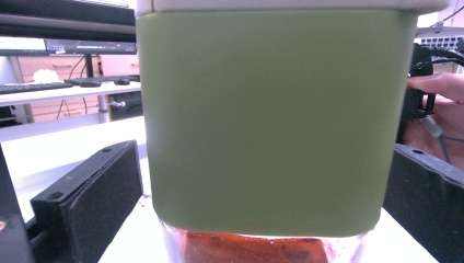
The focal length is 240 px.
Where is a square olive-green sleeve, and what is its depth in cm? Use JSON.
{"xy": [274, 119], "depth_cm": 4.5}
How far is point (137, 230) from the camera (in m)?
0.161
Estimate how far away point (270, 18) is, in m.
0.040
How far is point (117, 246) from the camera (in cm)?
14.7
